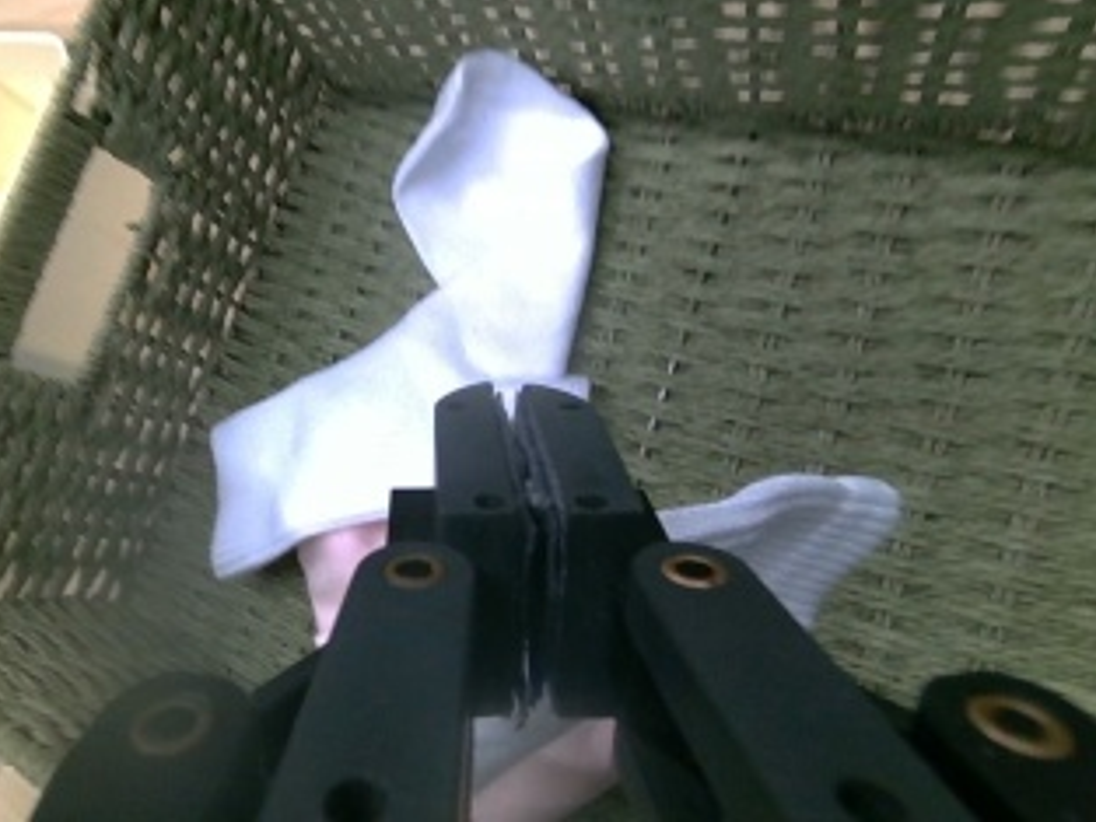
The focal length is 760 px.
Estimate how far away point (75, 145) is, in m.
0.248
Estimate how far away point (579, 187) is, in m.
0.266
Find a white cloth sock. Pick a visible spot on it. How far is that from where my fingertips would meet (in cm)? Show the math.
Where the fingertips would meet: at (499, 444), depth ≈ 11.2 cm
White cloth sock: at (323, 445), depth ≈ 27.9 cm
Forward = object depth − fingertip depth = 27.9 − 11.2 = 16.7 cm
Right of the fingertips ≈ -5.1 cm
Down from the fingertips ≈ 1.0 cm
Total distance = √(forward² + right² + down²) = √(16.7² + (-5.1)² + 1.0²) = 17.5 cm
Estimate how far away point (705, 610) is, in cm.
6.5
